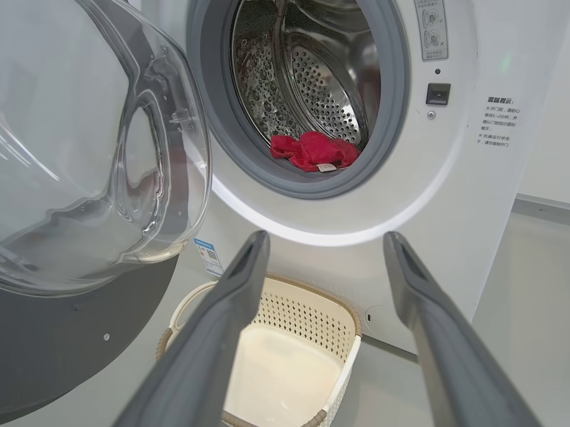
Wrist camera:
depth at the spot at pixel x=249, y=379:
48.2 centimetres
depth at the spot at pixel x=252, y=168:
47.3 centimetres
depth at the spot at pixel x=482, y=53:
23.4 centimetres
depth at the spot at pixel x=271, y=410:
43.0 centimetres
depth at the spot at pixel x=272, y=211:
47.9 centimetres
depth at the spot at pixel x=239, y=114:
51.1 centimetres
